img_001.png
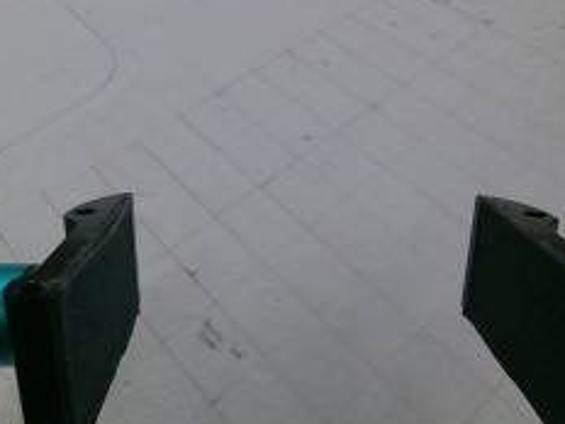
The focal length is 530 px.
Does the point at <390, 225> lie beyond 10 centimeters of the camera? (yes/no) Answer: yes
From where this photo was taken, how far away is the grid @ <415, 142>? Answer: 20.0 centimeters
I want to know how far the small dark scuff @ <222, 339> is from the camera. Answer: 15.3 centimeters
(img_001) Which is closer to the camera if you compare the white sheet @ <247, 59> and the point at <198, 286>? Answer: the point at <198, 286>
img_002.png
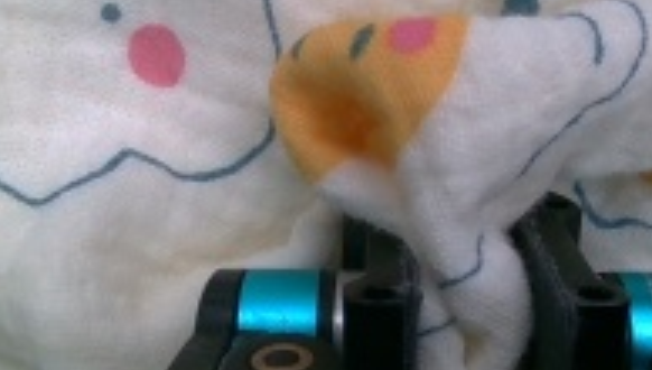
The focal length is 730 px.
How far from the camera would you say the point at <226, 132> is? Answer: 10.0 centimeters
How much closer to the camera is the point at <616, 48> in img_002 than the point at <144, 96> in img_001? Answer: 12.8 centimeters
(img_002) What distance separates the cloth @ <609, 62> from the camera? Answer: 8.3 centimeters
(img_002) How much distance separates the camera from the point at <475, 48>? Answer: 8.3 centimeters
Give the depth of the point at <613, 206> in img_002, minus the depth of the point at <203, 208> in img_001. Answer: -8.5 centimeters
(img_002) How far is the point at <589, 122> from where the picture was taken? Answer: 8.6 centimeters
